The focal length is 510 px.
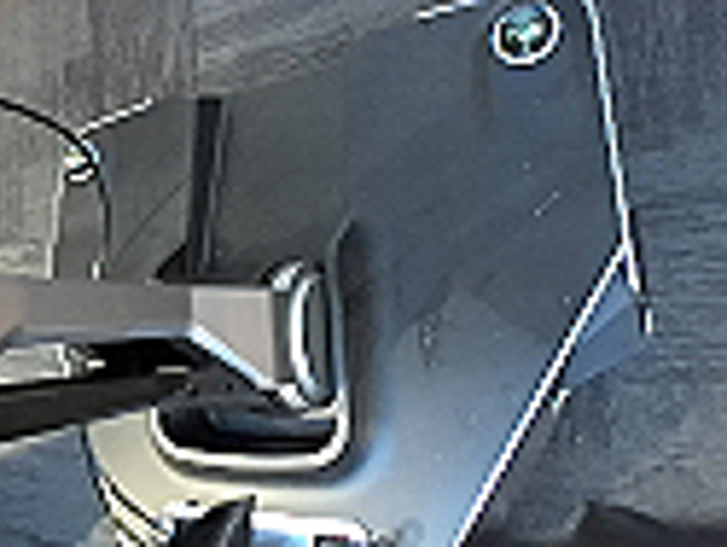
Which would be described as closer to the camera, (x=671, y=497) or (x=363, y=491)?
(x=363, y=491)

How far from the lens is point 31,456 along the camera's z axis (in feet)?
3.09

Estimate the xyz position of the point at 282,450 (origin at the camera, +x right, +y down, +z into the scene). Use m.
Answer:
(-0.075, 0.163, 0.459)

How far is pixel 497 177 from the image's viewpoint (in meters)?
0.44

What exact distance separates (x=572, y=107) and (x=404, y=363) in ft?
0.83

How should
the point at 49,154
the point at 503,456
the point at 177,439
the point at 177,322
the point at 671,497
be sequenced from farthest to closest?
1. the point at 49,154
2. the point at 671,497
3. the point at 177,439
4. the point at 503,456
5. the point at 177,322

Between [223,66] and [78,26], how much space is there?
1.389 ft

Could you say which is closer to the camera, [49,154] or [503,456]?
[503,456]

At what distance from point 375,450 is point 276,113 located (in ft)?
1.28

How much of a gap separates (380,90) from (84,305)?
356 mm

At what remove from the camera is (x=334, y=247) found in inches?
17.34

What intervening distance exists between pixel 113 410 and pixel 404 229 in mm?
283

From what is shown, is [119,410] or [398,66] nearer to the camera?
[119,410]

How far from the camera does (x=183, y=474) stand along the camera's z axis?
49.4 cm

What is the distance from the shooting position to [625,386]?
0.65m

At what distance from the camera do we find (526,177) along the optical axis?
1.412 ft

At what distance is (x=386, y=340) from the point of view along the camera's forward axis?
44.7 centimetres

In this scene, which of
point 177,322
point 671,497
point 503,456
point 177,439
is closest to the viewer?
point 177,322

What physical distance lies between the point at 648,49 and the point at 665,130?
109 mm

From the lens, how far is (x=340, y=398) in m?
0.42

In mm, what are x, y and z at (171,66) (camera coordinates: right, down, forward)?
(-366, -393, 945)

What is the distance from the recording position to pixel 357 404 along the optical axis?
44.4cm

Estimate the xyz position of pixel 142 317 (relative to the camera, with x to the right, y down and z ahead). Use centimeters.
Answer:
(-12.5, 2.5, 27.9)
